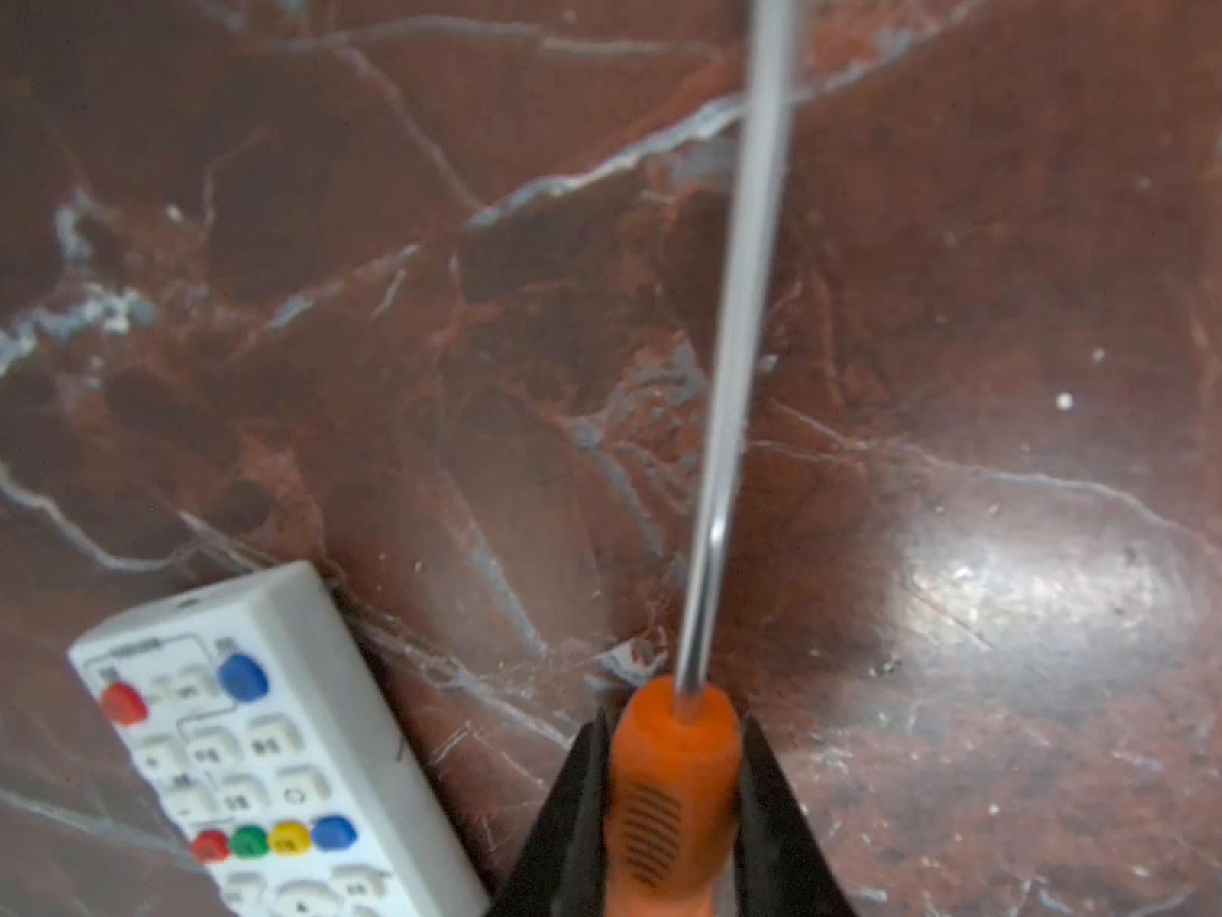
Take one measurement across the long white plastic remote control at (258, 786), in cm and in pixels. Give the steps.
Actual span ≈ 4.8 cm
Edges: (180, 828), (391, 716)
Span in pixels = √((391 - 180)² + (828 - 716)²) = 239 px
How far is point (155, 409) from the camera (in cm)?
9.4
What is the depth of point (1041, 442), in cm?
7.1
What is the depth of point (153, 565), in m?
0.107
